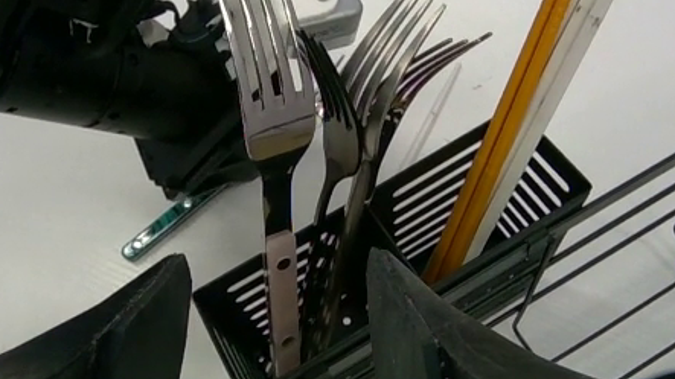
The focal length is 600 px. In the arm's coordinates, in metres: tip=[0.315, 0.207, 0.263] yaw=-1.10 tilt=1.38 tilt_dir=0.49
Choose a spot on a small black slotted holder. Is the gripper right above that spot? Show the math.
Small black slotted holder: pixel (406, 216)
Where the gripper would land: (314, 344)
Gap right in the image: about 0.040 m
Gap up in the image: about 0.068 m
Image right, in the arm's axes = (cos(yaw), sin(yaw)) = (cos(-1.10), sin(-1.10)) = (0.454, -0.891)
Image up, in the arm's axes = (-sin(yaw), cos(yaw)) = (0.891, 0.454)
Move = gap right * image right + gap up * image up = 0.040 * (0.454, -0.891) + 0.068 * (0.891, 0.454) = (0.079, -0.005) m
Target = tip + move = (0.315, 0.207) + (0.079, -0.005) = (0.394, 0.202) m
Length of the move = sqrt(0.079^2 + (-0.005)^2) = 0.079 m
Lined up (within 0.02 m)? 0.079 >= 0.02, so no
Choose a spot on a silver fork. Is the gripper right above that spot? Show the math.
Silver fork: pixel (276, 107)
Where the gripper would land: (314, 344)
Gap right in the image: about -0.003 m
Gap up in the image: about 0.056 m
Image right, in the arm's axes = (cos(yaw), sin(yaw)) = (cos(-1.10), sin(-1.10)) = (0.454, -0.891)
Image up, in the arm's axes = (-sin(yaw), cos(yaw)) = (0.891, 0.454)
Move = gap right * image right + gap up * image up = -0.003 * (0.454, -0.891) + 0.056 * (0.891, 0.454) = (0.049, 0.028) m
Target = tip + move = (0.315, 0.207) + (0.049, 0.028) = (0.364, 0.235) m
Length of the move = sqrt(0.049^2 + 0.028^2) = 0.056 m
Lined up (within 0.02 m)? 0.056 >= 0.02, so no
